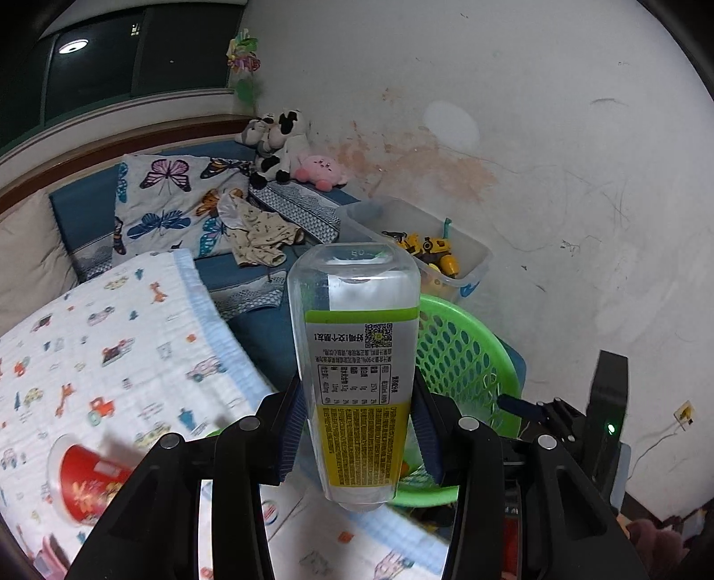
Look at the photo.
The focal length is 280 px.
Is the surface at (426, 273) in front of the surface at (145, 299), as seen from the camera? Return a boolean.
Answer:
false
How much distance separates the camera from the surface at (387, 358)? No need to be exact. Answer in a sentence.
Answer:
The camera's distance to the surface at (387, 358) comes out to 93 mm.
Are the camera and the surface at (558, 159) more than 1100 mm apart? Return a boolean.
Answer:
false
If I'm looking through this camera, how far away is the surface at (381, 472)? No need to be exact. Answer in a sentence.
Answer:
The distance from the camera to the surface at (381, 472) is 115 mm.
the depth at the surface at (254, 345)? No need to be exact. Answer in a sentence.
Answer:
The estimated depth of the surface at (254, 345) from the camera is 675 mm.
Let me know the depth of the surface at (401, 256). No need to be exact. Answer in a sentence.
Answer:
The surface at (401, 256) appears at a camera distance of 93 mm.
